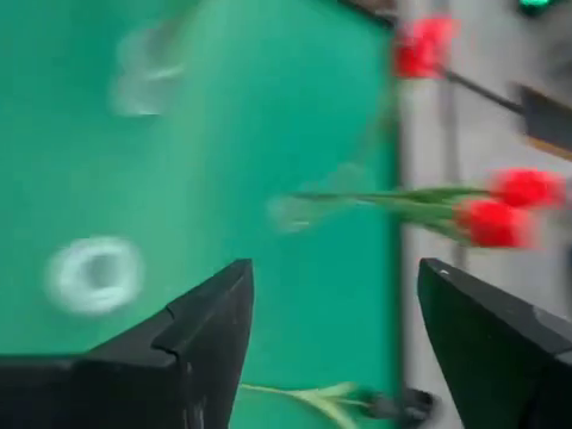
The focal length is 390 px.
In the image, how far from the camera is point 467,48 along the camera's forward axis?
2.493 m

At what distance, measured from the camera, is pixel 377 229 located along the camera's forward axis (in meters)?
0.629

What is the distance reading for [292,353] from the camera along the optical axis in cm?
50.9

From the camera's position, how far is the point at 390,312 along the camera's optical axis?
601mm

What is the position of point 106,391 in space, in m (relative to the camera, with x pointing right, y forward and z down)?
(-0.018, 0.039, 0.018)

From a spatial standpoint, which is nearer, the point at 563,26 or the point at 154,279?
the point at 154,279

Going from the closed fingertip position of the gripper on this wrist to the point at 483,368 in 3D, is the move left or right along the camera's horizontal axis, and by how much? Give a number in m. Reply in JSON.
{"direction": "right", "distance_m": 0.025}

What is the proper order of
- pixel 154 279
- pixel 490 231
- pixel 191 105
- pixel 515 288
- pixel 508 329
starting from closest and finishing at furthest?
pixel 508 329 < pixel 490 231 < pixel 154 279 < pixel 191 105 < pixel 515 288

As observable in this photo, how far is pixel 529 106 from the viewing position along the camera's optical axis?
2.675 meters

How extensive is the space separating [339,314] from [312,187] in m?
0.191

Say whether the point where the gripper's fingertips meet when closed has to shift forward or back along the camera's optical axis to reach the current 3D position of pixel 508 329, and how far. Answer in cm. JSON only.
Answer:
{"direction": "back", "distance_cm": 4.3}

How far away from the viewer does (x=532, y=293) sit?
85.47 inches

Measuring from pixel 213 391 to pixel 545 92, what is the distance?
11.600 ft

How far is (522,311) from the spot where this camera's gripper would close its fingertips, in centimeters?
4.9

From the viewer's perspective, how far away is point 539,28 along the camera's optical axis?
2.987 m

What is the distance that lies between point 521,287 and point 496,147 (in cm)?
86.4

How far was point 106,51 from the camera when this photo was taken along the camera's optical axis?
0.494m

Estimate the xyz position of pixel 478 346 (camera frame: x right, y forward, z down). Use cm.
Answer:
(3.9, 7.6, 2.6)

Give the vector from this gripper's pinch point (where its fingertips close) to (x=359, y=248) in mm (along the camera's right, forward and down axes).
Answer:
(101, 493, 35)

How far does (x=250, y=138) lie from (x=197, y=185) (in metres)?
0.112

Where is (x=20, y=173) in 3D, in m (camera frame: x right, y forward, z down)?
(-0.280, 0.414, -0.043)

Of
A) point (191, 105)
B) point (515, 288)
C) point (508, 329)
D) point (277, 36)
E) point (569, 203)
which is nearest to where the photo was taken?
point (508, 329)

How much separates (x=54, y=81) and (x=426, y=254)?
599 mm

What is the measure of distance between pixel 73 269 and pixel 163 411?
42.1cm

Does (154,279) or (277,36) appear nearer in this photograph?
(154,279)

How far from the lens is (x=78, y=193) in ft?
1.429

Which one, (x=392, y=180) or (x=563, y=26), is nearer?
(x=392, y=180)
